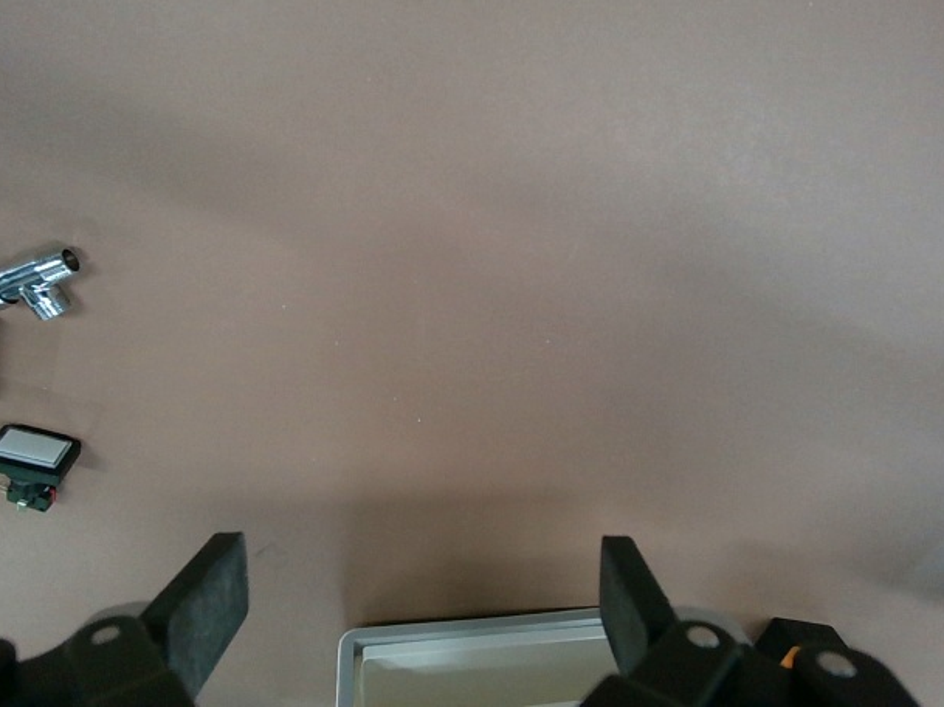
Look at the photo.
the white square switch at pixel (x=30, y=455) lateral side vs the fingertips ... left
forward end effector travel left to the white square switch at pixel (x=30, y=455) ... 0.23 m
